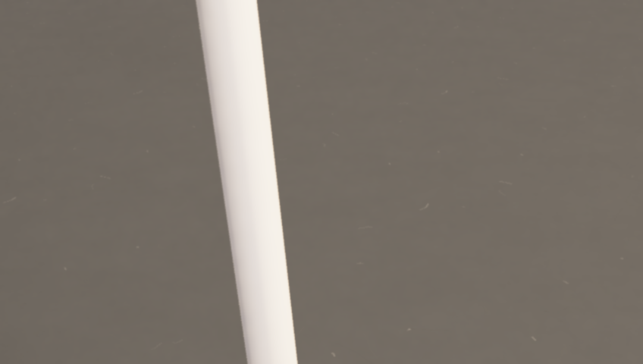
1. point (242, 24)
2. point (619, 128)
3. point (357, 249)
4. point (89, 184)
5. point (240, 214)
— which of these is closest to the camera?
point (242, 24)

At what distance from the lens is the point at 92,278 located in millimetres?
829

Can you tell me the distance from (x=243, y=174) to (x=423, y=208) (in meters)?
0.722

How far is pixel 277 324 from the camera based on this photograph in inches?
9.76

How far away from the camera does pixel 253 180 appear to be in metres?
0.228

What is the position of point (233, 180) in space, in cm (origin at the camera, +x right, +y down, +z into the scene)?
(-1.9, 0.0, 22.8)

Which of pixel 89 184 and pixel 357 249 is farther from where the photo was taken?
pixel 89 184

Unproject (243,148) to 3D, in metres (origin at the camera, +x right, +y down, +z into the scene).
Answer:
(-0.016, -0.007, 0.224)

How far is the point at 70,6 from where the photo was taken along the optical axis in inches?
77.77

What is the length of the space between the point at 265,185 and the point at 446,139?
90.6cm

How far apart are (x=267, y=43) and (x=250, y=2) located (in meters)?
1.406

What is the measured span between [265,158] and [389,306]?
54.7 cm

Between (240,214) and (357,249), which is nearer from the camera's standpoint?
(240,214)

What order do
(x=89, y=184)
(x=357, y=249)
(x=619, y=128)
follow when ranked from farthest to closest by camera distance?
(x=619, y=128), (x=89, y=184), (x=357, y=249)

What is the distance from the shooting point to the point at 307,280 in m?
0.809

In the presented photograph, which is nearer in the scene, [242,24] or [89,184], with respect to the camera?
[242,24]

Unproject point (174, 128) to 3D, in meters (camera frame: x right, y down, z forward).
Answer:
(-0.164, -0.060, 1.204)

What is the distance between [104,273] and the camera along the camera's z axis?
83.7 cm

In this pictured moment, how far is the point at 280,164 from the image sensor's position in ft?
3.512

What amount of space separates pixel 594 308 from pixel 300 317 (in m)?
0.205

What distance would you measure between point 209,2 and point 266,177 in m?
0.041

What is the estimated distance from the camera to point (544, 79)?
134.1 cm

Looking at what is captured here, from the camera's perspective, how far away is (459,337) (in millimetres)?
715
